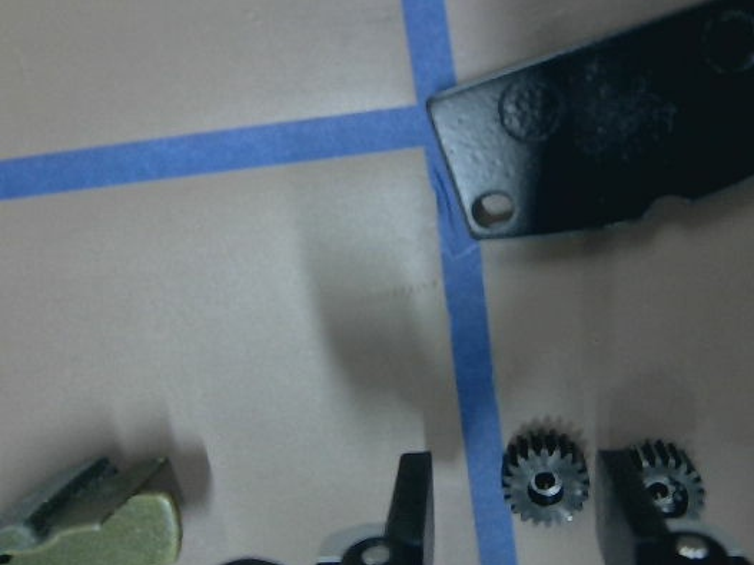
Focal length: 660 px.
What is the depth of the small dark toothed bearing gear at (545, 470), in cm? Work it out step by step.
True size ≈ 2.4 cm
Edge pixels: (545, 429), (545, 524)
Size in pixels = 524 − 429 = 95 px
Distance from the camera = focal length × true size / size in pixels = 660 × 2.4 / 95 = 16.7 cm
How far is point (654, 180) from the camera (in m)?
0.149
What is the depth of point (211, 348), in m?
0.173
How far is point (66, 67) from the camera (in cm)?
16.2
